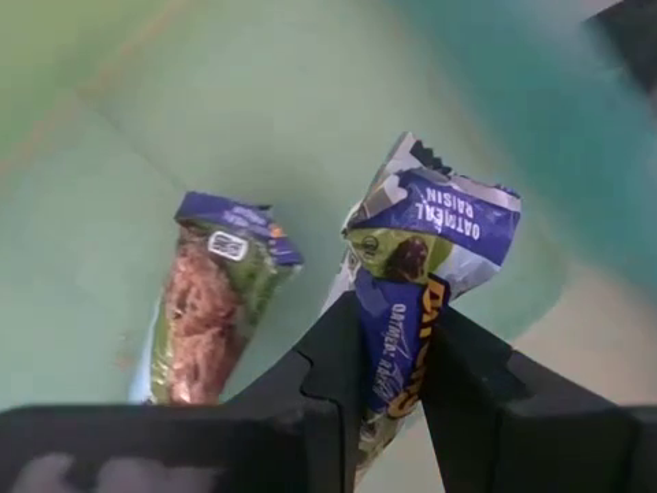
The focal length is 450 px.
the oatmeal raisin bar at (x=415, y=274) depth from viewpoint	81 mm
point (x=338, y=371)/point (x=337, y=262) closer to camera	point (x=338, y=371)
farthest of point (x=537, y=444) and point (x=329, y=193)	point (x=329, y=193)
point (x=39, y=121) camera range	148 mm
